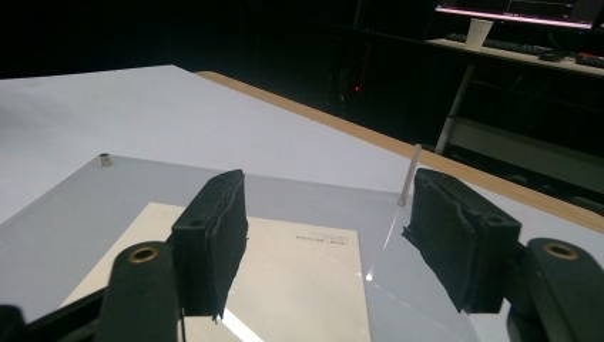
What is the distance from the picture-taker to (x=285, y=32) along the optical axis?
157.7 centimetres

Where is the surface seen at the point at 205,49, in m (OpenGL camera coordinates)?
(-0.412, 0.524, -1.331)

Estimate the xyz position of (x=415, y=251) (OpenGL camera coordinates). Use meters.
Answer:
(0.097, -0.069, -0.264)

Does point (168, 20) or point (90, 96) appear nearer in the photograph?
point (90, 96)

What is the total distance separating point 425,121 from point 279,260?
1.917m

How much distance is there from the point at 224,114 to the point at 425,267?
1.164ft

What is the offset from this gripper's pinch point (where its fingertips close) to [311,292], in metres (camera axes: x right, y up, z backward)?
(-0.002, -0.078, -0.102)

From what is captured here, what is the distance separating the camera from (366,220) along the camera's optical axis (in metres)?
0.294

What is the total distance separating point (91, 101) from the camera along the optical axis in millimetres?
455

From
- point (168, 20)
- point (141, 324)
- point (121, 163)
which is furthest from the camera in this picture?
point (168, 20)

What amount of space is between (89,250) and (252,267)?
0.118 meters

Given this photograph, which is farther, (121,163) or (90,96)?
(90,96)

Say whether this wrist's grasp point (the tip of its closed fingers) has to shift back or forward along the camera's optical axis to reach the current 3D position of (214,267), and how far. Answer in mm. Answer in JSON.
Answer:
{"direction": "back", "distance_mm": 42}

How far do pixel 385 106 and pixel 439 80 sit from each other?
33.4cm

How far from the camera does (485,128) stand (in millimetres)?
1566

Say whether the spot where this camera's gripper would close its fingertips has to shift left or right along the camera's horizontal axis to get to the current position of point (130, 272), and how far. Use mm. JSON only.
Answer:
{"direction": "left", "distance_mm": 42}

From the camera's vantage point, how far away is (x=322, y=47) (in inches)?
64.08

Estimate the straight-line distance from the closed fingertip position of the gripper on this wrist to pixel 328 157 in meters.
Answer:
0.287

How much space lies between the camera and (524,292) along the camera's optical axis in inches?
2.44

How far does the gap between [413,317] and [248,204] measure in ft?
0.539

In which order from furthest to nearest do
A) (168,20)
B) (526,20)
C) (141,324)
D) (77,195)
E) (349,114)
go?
(349,114), (526,20), (168,20), (77,195), (141,324)

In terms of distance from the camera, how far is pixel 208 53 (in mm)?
1355

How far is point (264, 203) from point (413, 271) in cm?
14.4

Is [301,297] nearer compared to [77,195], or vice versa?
[301,297]

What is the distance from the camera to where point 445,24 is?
1.549 meters

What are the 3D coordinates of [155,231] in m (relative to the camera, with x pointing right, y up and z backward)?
(-0.115, -0.048, -0.245)

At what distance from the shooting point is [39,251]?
0.214 meters
